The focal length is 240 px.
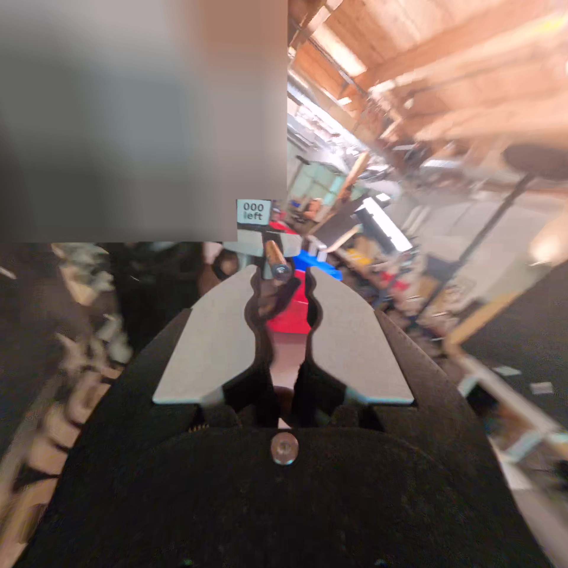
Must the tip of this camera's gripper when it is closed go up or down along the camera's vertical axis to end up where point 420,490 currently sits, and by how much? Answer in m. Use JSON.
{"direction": "down", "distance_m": 0.047}

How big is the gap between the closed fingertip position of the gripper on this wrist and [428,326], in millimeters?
2256

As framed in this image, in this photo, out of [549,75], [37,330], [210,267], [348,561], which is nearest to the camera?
[348,561]

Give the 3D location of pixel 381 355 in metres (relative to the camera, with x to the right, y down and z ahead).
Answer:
(0.031, 0.023, 0.076)

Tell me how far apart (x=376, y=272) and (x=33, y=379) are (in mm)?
3053

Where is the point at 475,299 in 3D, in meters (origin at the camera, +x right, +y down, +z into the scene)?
(2.211, 0.182, 2.747)

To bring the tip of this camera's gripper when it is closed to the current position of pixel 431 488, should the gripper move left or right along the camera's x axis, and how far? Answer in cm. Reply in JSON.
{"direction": "right", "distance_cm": 2.8}

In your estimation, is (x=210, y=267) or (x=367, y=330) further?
(x=210, y=267)

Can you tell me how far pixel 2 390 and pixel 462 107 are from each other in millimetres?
5398

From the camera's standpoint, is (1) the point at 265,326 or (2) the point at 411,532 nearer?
(2) the point at 411,532

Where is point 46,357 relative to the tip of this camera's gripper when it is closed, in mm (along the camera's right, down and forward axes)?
(-204, 72, 61)

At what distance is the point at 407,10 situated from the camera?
2.768 meters

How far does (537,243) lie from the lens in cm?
400.6

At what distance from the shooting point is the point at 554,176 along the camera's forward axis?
1412 mm

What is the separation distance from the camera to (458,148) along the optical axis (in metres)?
4.535

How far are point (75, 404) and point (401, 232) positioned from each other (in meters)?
1.051

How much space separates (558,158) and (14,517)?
7.178 feet

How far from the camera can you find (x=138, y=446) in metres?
0.053

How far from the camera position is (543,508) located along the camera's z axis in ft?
1.640

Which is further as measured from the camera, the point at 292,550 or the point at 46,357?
the point at 46,357

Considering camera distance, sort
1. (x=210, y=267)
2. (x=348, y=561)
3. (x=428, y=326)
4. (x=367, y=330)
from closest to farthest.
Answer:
1. (x=348, y=561)
2. (x=367, y=330)
3. (x=210, y=267)
4. (x=428, y=326)

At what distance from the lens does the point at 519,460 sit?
2129mm

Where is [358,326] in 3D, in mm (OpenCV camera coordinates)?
(27, 15, 87)

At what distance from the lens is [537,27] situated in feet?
6.147

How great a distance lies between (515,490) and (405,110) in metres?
5.829

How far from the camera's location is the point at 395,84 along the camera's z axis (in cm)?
339.7

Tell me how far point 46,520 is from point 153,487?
0.78 inches
